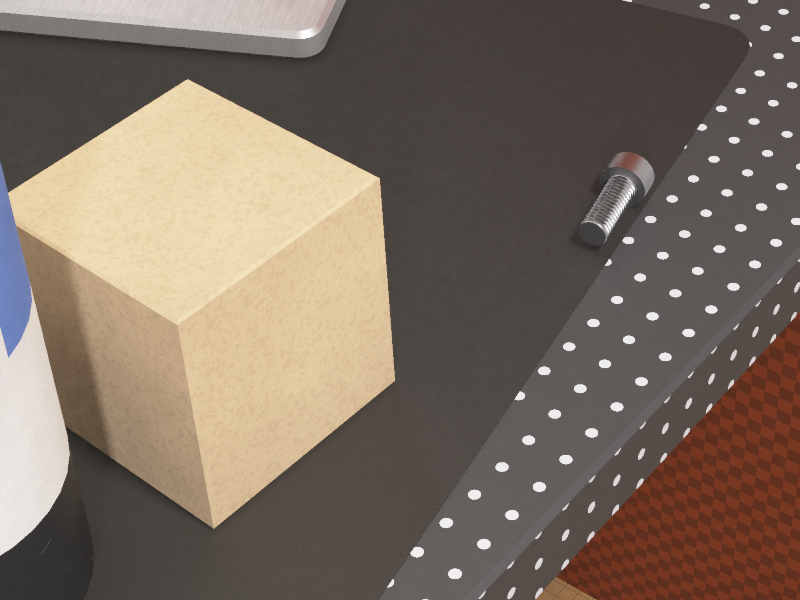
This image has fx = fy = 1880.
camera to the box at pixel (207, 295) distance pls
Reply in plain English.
About 0.47 meters from the camera.

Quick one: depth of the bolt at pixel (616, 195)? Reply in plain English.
Somewhere near 0.59 meters.

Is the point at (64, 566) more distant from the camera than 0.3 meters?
Yes

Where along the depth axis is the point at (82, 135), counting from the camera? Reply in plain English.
Maybe 0.65 meters.

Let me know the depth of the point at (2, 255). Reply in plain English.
That's 0.42 meters.

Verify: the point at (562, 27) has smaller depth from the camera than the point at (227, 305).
No

